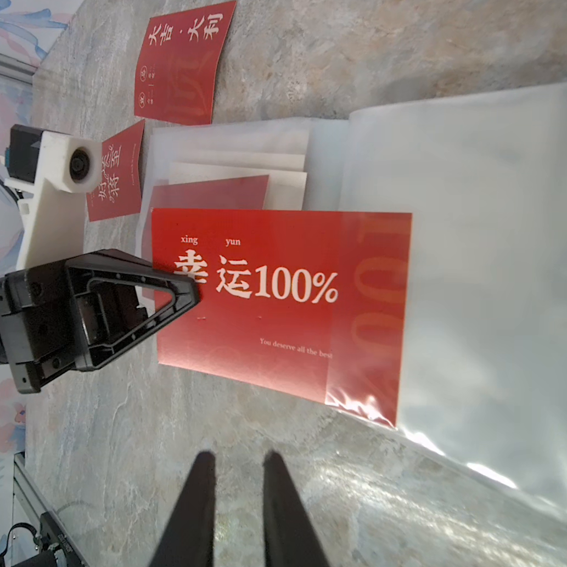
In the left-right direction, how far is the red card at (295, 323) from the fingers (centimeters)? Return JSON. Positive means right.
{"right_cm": 2.6}
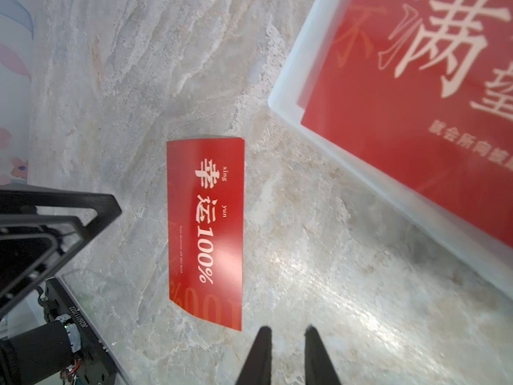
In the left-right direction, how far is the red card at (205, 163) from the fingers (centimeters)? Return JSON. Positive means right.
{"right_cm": -7.3}
